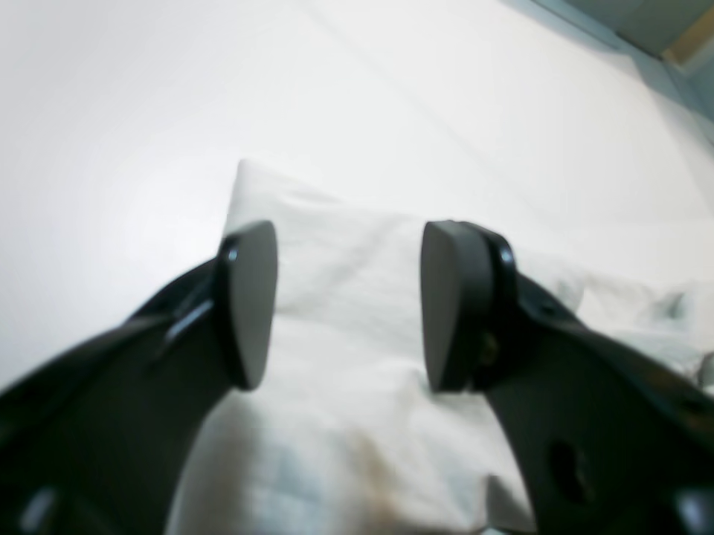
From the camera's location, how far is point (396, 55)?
359 mm

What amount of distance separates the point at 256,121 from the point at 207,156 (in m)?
0.045

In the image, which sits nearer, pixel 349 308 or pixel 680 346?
pixel 349 308

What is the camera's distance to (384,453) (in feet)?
0.562

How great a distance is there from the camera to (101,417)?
0.057 meters

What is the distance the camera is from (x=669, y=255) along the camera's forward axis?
37.7 cm

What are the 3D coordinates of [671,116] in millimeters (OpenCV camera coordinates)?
(452, -217, 580)

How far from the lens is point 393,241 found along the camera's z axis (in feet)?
0.730

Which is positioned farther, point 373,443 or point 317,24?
point 317,24

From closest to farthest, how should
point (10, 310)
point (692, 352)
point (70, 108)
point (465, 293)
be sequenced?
point (465, 293)
point (10, 310)
point (70, 108)
point (692, 352)

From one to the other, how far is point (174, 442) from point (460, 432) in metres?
0.150

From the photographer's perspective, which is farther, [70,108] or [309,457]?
[70,108]

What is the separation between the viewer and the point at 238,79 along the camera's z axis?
0.263 m

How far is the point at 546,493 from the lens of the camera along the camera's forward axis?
2.90 inches

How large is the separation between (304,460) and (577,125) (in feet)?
1.451

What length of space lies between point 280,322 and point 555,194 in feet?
0.916

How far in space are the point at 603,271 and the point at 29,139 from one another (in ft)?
1.244

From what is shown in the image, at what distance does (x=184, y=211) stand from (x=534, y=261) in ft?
0.665

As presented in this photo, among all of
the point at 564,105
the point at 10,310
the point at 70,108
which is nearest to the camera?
the point at 10,310

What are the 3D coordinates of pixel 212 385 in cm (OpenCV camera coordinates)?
(-3.1, 2.5, 8.6)

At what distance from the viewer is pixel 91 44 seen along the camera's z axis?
0.230m

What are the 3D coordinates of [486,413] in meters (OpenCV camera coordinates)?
(0.065, 0.074, 0.203)

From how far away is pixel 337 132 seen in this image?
276mm
